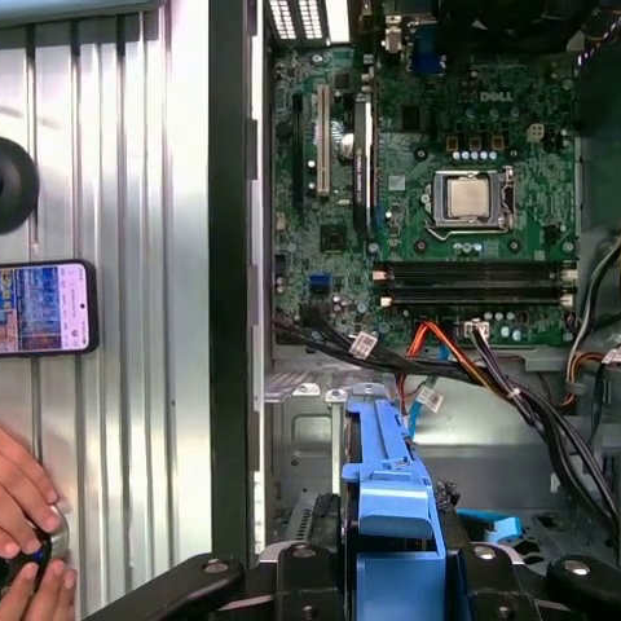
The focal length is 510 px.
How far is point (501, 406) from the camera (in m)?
0.43
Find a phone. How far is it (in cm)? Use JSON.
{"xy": [17, 308], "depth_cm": 42.9}
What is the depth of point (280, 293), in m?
0.41
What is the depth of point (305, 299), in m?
0.41
